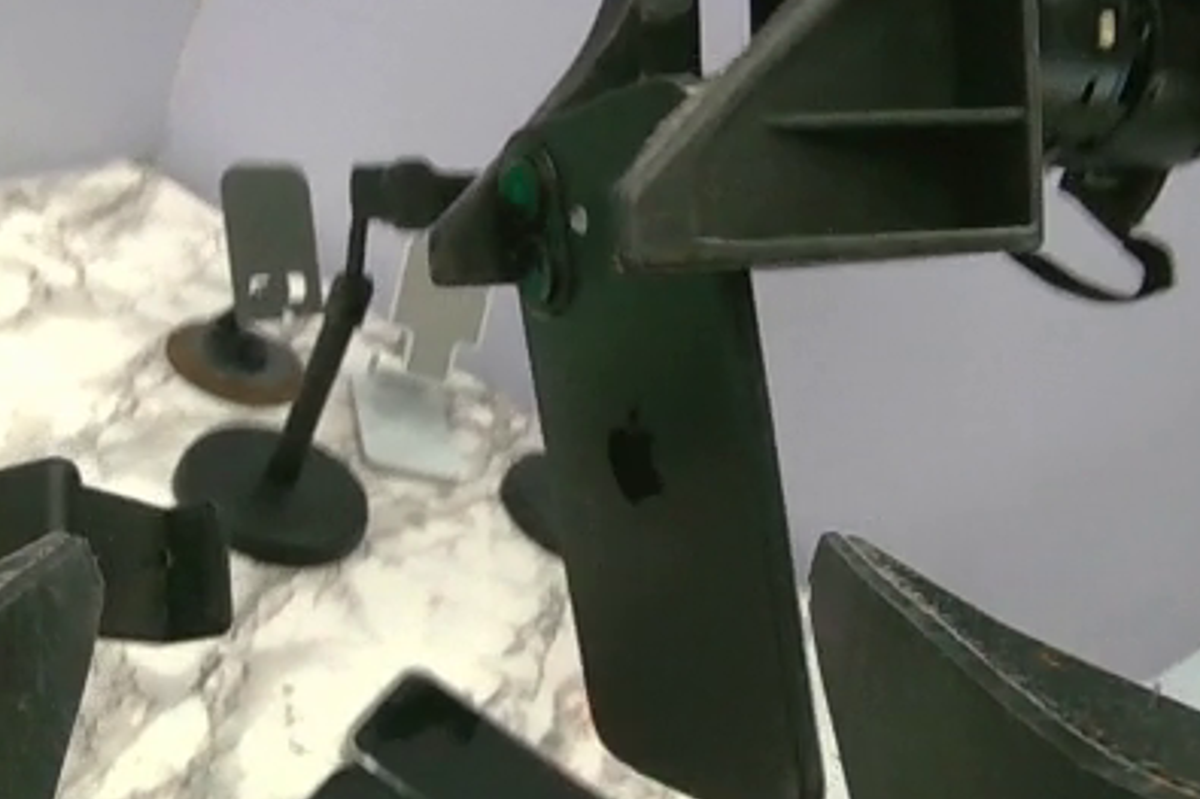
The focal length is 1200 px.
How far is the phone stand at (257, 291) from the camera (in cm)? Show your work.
Actual size ≈ 15.3 cm
Edge pixels: (222, 399), (299, 168)
Size in the image = √((299 - 222)² + (399 - 168)²) = 243 px
Depth = focal length · actual size / size in the image = 1200 · 15.3 / 243 = 75.6 cm
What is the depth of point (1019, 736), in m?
0.089
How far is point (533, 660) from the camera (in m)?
0.665
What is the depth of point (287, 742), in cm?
54.4
